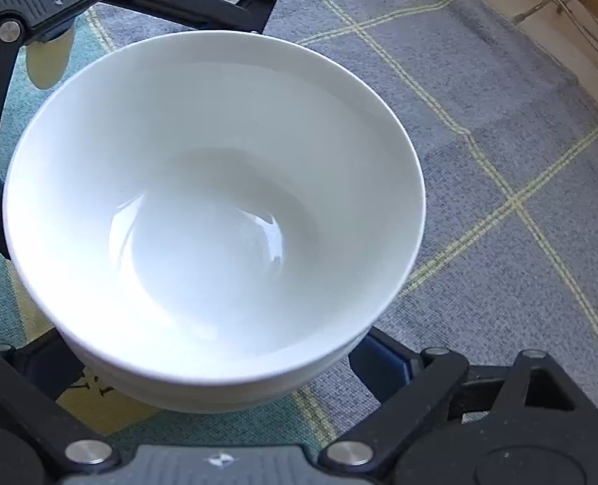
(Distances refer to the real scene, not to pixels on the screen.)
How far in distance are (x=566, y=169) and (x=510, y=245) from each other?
0.086 metres

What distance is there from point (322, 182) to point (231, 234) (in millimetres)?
33

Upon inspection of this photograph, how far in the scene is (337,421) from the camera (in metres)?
0.170

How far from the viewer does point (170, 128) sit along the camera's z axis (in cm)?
13.1

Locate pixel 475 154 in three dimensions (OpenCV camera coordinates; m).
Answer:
(0.104, -0.049, 0.241)

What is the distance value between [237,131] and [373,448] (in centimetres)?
10.7

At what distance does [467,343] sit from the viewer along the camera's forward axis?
0.633 feet

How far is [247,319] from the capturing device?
128 mm

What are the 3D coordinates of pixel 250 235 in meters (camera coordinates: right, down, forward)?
(-0.015, -0.002, 0.139)

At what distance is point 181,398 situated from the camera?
0.085 m

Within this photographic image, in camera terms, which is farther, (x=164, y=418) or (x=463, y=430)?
(x=164, y=418)

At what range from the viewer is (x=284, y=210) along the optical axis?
5.58 inches

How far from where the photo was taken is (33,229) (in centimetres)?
8.9

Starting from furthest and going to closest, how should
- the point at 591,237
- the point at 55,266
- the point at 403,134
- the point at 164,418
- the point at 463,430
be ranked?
the point at 591,237
the point at 164,418
the point at 403,134
the point at 55,266
the point at 463,430

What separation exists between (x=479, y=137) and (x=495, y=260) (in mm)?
78

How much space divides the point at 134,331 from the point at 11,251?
4.1 cm

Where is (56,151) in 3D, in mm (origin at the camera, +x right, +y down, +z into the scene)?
(-62, -24, 101)

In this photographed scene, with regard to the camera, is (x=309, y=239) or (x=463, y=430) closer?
(x=463, y=430)

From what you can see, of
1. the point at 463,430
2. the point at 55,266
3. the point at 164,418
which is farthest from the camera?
the point at 164,418

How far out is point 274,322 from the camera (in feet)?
0.420

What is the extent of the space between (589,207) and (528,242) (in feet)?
0.227

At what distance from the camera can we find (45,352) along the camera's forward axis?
0.096 metres

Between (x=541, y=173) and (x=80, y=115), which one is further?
(x=541, y=173)
